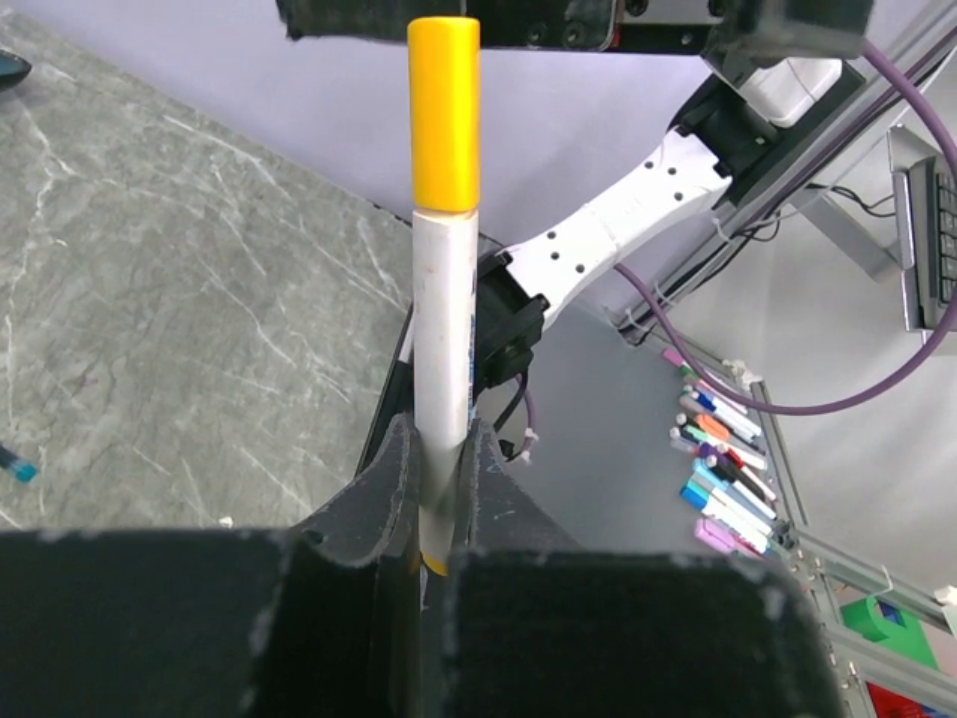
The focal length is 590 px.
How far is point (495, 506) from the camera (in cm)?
8.8
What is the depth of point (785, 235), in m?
0.815
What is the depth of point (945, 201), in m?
0.495
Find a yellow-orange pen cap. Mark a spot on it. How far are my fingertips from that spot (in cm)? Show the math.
Where the fingertips would meet: pixel (453, 432), depth ≈ 14.9 cm
Yellow-orange pen cap: pixel (443, 44), depth ≈ 9.1 cm
Ahead = object depth - fingertip depth = 9.1 - 14.9 = -5.8 cm
Right of the fingertips ≈ 0.1 cm
Down from the fingertips ≈ -6.8 cm
Distance = √(ahead² + right² + down²) = √((-5.8)² + 0.1² + (-6.8)²) = 8.9 cm
